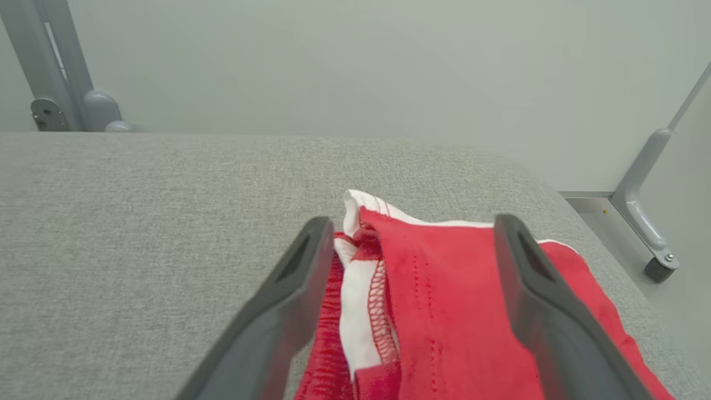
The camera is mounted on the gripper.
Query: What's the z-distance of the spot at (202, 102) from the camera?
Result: Approx. 0.606 m
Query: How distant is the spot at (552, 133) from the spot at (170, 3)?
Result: Approx. 0.634 m
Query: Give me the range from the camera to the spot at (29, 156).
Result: Approx. 0.283 m
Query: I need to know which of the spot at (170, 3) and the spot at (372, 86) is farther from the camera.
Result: The spot at (372, 86)
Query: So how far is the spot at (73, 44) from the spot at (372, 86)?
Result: Approx. 0.392 m
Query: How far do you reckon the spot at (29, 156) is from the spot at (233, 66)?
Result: Approx. 0.336 m
